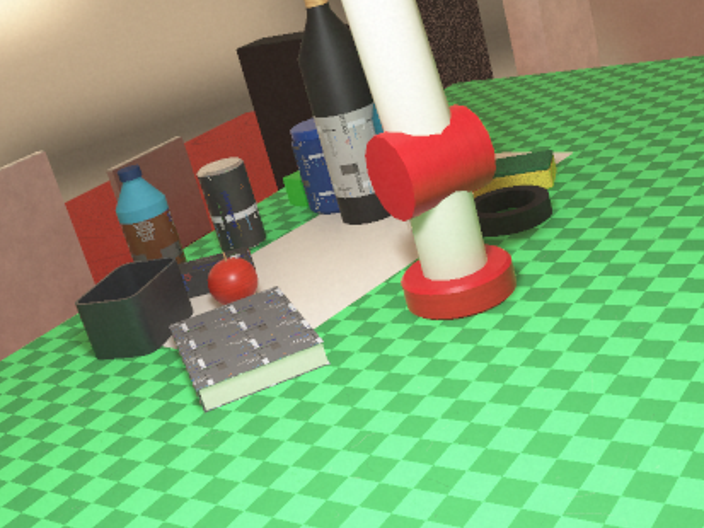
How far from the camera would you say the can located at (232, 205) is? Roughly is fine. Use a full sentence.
The image puts the can located at (232, 205) at a depth of 1.3 meters.
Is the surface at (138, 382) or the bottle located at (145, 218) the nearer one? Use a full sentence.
Between the surface at (138, 382) and the bottle located at (145, 218), the one that comes first in depth is the surface at (138, 382).
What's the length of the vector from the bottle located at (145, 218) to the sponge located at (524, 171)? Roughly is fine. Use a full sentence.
The real-world distance between the bottle located at (145, 218) and the sponge located at (524, 171) is approximately 0.5 meters.
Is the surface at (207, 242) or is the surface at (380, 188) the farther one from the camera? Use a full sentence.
Of the surface at (207, 242) and the surface at (380, 188), the one sitting further away is the surface at (207, 242).
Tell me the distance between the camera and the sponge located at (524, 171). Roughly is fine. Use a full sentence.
Seen from the camera, the sponge located at (524, 171) lies at a depth of 1.3 meters.
